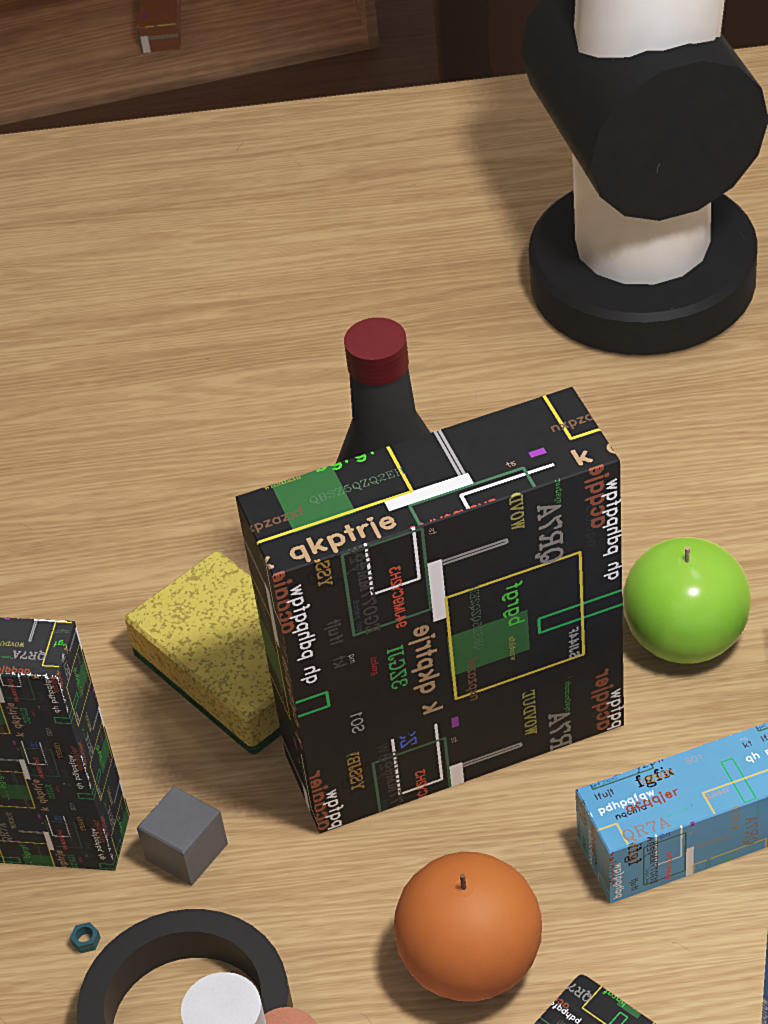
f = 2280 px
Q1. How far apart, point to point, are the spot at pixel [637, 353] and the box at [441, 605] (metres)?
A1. 0.363 m.

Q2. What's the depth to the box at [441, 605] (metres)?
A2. 1.087 m.

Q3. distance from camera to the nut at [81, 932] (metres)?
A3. 1.146 m.

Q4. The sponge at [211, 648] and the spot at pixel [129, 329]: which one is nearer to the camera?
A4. The sponge at [211, 648].

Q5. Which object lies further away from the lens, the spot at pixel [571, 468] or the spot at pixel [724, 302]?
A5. The spot at pixel [724, 302].

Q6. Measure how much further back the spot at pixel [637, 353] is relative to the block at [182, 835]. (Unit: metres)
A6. 0.249 m.

